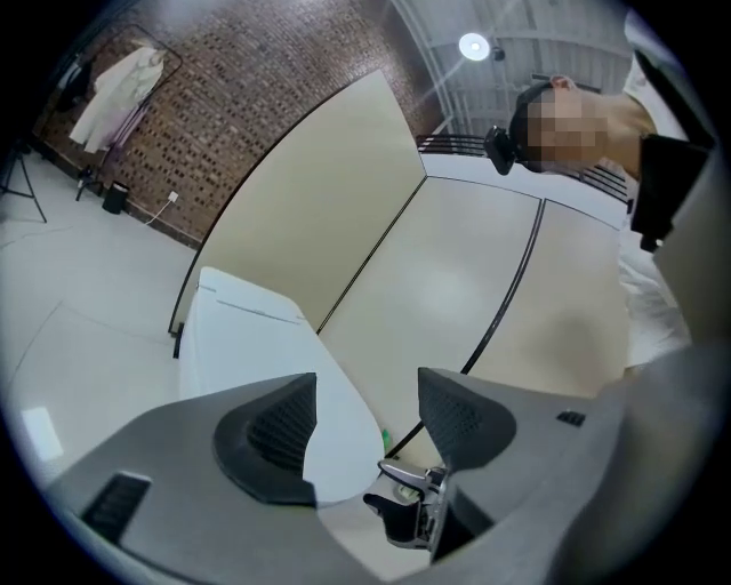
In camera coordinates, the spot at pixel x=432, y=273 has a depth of 93 centimeters.
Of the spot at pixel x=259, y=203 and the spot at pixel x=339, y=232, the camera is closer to the spot at pixel x=259, y=203.
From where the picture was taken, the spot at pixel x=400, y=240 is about 112 centimeters away.
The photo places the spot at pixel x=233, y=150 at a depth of 125 centimeters.
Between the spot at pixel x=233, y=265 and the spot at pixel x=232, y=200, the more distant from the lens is the spot at pixel x=233, y=265.
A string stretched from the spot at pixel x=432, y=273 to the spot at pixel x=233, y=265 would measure 100 centimeters.
